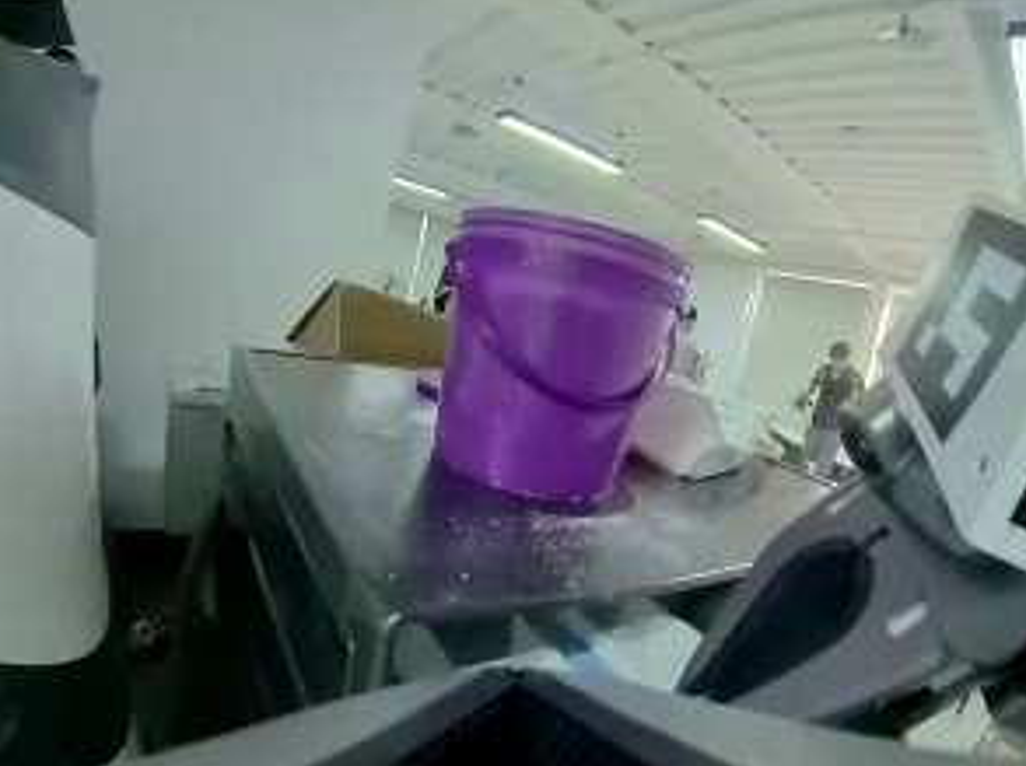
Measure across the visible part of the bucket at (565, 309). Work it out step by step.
Actual size ~ 13.6 cm
Edges: (450, 329), (656, 387)
Size in the image = sqrt((656 - 450)**2 + (387 - 329)**2) = 214 px
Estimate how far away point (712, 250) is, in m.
4.898
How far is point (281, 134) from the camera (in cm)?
131.4
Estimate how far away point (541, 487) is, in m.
0.321
